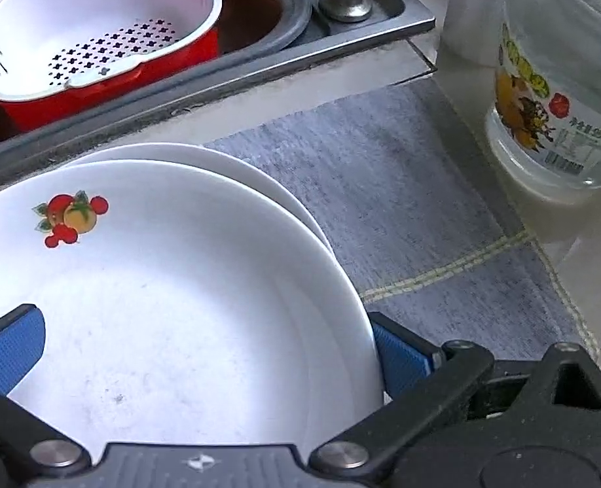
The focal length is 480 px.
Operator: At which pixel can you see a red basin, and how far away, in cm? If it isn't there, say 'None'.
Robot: 100,33, 42.8 centimetres
